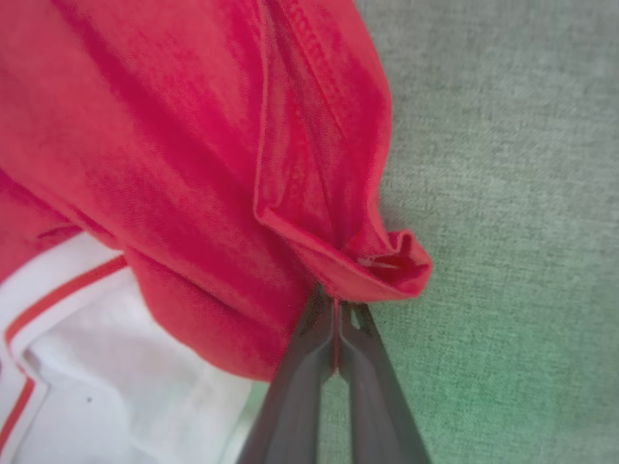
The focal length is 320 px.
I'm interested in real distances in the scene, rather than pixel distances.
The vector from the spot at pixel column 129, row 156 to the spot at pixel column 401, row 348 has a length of 8.8cm.
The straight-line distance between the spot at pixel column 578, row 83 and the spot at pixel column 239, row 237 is 9.4cm.
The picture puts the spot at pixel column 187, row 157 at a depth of 8.4cm.
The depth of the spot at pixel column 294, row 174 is 8.2cm.
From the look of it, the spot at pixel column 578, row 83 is 7.4cm from the camera.
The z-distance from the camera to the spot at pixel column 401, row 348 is 8.9cm.
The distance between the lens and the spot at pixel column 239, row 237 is 8.6cm.
